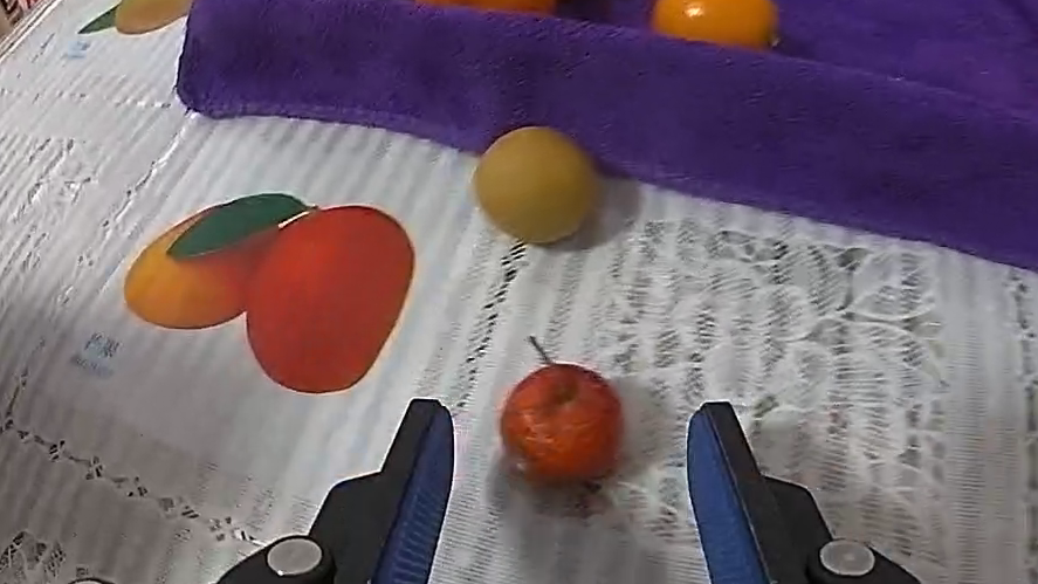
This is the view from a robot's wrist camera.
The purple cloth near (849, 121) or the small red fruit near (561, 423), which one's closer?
the small red fruit

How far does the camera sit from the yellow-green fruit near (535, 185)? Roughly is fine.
157 millimeters

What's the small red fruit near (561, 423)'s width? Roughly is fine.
23 millimeters

